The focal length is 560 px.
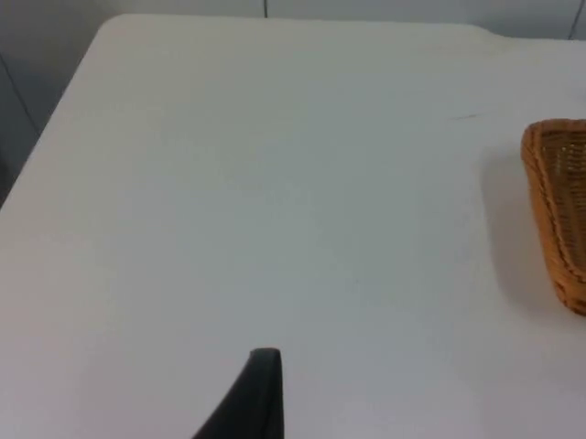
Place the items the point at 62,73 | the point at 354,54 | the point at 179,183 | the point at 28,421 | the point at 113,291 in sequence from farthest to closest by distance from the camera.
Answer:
the point at 62,73 → the point at 354,54 → the point at 179,183 → the point at 113,291 → the point at 28,421

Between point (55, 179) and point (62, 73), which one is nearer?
point (55, 179)

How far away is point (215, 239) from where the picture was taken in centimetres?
52.2

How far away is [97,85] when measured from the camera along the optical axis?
684 millimetres

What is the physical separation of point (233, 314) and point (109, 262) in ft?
0.421

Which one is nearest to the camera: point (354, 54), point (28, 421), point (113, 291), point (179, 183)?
point (28, 421)

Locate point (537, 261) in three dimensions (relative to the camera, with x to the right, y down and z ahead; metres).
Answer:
(0.214, 0.028, 0.502)

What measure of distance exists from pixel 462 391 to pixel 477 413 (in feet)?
0.060

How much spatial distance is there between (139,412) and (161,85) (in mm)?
413

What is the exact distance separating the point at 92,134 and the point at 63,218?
124 mm

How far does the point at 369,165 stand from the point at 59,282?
317 mm

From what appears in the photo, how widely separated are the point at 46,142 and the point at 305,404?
40.8 centimetres

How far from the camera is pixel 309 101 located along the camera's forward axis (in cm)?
65.9

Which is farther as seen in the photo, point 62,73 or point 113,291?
point 62,73

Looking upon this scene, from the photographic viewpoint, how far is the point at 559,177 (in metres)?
0.552

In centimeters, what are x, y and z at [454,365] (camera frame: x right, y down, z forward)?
(12.2, 10.5, 43.6)

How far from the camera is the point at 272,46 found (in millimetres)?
741

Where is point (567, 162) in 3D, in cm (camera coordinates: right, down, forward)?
(26.1, -6.5, 54.7)

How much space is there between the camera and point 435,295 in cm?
47.8

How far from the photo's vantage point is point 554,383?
0.426 m

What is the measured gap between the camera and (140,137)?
2.030 ft

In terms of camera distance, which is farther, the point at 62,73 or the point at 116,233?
the point at 62,73

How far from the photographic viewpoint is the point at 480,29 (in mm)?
762
